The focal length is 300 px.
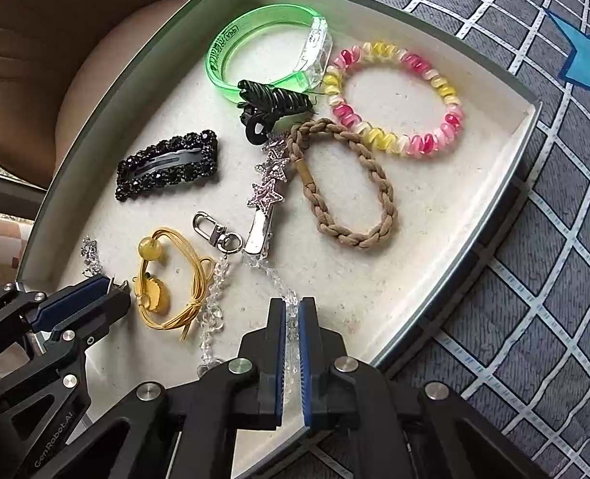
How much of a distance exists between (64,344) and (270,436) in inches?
4.43

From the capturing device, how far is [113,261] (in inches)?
6.49

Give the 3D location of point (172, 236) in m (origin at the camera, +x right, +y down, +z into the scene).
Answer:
(-0.064, -0.001, 0.145)

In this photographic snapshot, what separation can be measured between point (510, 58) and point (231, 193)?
190 mm

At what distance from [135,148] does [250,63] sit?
0.308ft

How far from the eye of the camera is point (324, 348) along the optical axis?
0.094 metres

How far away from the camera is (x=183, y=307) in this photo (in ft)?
0.483

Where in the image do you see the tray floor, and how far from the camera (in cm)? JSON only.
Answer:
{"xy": [417, 243], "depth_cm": 12.4}

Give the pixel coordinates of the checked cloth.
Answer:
(561, 243)

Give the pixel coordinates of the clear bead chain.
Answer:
(212,316)

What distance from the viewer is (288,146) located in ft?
0.434

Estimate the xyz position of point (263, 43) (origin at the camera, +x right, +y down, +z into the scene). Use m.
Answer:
(-0.019, -0.123, 0.156)

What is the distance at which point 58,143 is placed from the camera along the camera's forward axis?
41.2cm

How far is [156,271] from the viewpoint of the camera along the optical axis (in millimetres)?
154

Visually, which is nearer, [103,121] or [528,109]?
[528,109]

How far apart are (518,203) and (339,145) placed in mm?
95

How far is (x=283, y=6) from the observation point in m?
0.140

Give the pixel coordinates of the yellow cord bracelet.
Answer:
(172, 291)

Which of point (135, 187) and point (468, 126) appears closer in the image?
point (468, 126)

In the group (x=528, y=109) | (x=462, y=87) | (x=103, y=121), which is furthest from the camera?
(x=103, y=121)

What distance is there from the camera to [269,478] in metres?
0.128
